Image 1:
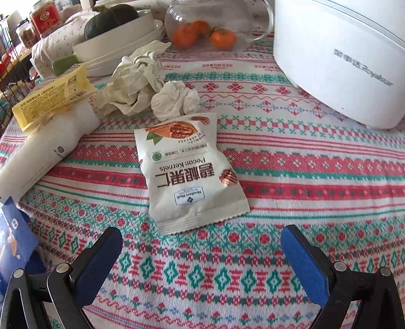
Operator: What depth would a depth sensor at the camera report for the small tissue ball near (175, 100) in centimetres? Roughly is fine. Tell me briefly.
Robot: Somewhere near 17cm.
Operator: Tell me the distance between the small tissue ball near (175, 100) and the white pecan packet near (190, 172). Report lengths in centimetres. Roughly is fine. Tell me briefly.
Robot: I get 7cm.
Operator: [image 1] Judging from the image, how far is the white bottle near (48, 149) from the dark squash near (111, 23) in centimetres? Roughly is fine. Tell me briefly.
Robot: Just about 22cm.
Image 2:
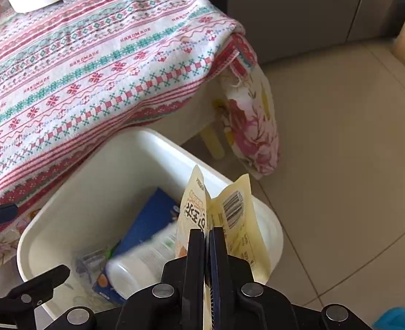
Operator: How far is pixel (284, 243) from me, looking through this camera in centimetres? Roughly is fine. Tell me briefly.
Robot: Depth: 50cm.
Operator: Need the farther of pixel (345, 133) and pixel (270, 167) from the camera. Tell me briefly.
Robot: That's pixel (345, 133).
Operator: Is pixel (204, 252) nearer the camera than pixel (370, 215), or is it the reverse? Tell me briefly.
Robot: Closer: pixel (204, 252)
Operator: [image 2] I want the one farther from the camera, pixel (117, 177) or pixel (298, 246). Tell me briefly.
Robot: Looks like pixel (298, 246).
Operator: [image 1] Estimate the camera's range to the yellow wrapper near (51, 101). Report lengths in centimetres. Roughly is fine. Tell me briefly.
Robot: Somewhere near 14cm.
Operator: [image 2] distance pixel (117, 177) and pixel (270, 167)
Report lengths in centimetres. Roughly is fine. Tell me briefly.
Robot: It comes to 26cm.
